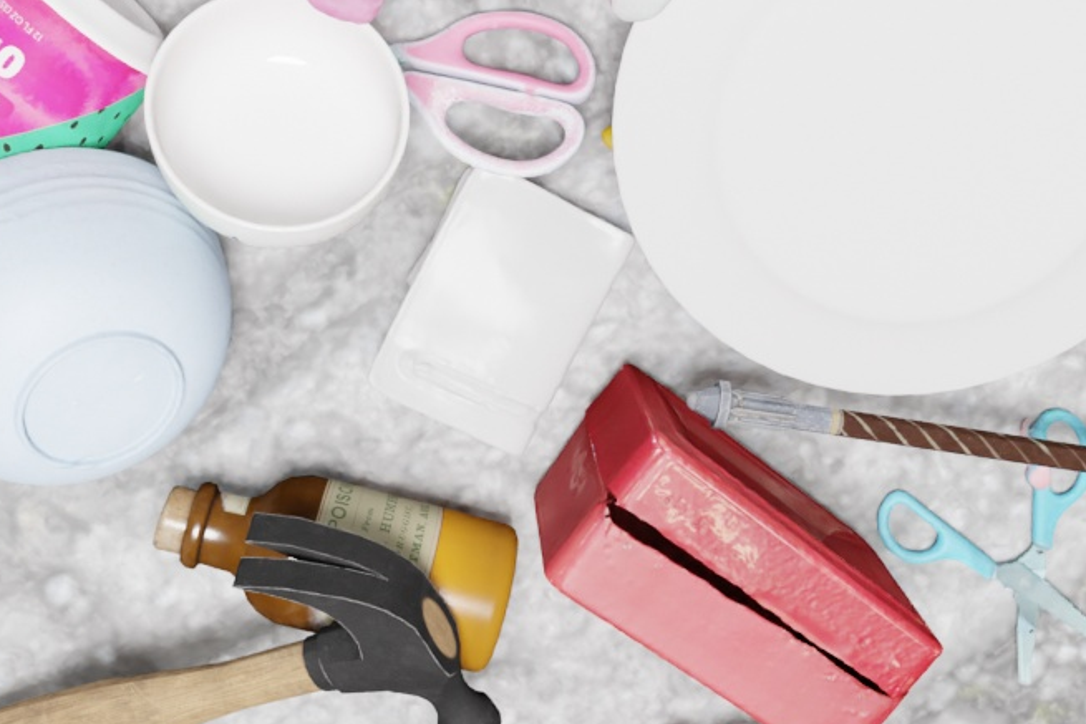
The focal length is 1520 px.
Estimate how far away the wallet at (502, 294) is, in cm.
67.7
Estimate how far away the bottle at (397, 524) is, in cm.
68.0
